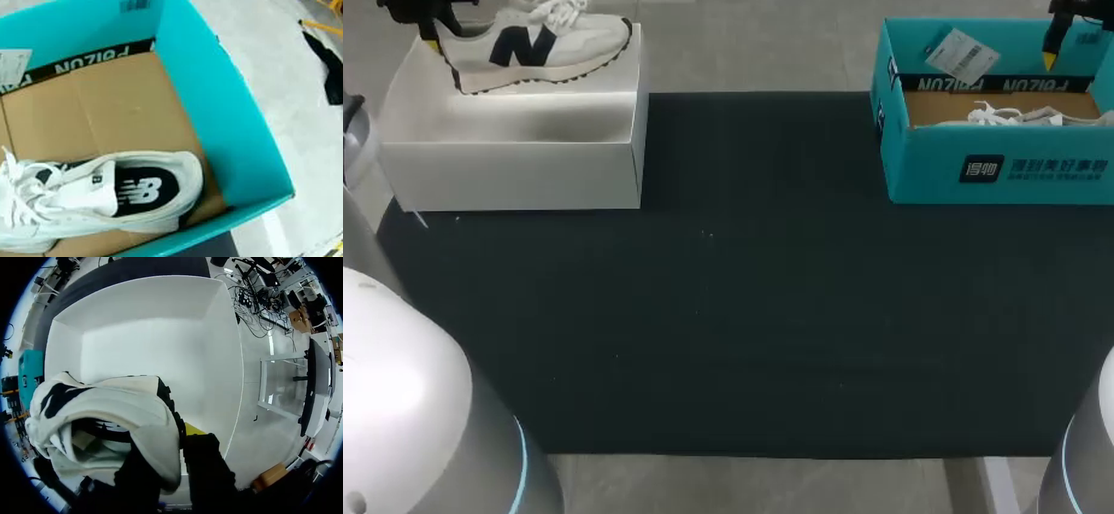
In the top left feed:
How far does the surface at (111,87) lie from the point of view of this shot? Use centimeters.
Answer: 40.2 centimeters.
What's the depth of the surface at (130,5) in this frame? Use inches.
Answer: 13.0 inches.
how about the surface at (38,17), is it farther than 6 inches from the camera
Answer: Yes.
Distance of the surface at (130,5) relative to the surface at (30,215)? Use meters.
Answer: 0.277 meters.
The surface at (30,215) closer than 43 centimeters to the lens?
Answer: Yes.
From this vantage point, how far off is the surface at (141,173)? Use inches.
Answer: 12.5 inches.
